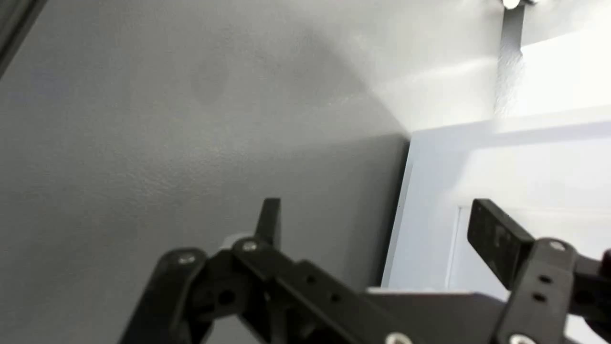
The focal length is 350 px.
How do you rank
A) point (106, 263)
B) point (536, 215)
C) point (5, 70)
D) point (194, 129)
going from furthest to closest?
point (536, 215) → point (194, 129) → point (106, 263) → point (5, 70)

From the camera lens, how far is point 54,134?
192 mm

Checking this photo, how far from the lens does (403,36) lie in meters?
0.42

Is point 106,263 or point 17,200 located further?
point 106,263

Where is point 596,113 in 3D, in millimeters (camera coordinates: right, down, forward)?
(226, -47, 275)

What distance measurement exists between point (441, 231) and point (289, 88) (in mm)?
192

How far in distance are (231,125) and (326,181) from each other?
0.11m

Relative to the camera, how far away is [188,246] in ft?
0.79

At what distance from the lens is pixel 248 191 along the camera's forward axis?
0.897ft

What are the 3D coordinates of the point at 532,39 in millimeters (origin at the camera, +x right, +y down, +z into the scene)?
(395, -236, 617)

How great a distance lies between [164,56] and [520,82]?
0.61 metres

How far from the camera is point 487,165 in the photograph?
0.32 m

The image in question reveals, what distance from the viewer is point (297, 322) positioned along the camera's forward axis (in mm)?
101

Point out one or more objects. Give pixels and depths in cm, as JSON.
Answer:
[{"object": "white cabinet door", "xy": [429, 230], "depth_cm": 33.7}]

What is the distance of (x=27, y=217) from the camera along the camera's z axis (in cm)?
18.4

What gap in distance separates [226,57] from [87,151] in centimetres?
11.7

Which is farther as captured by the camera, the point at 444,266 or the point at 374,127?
the point at 374,127

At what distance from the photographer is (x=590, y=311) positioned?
114 millimetres
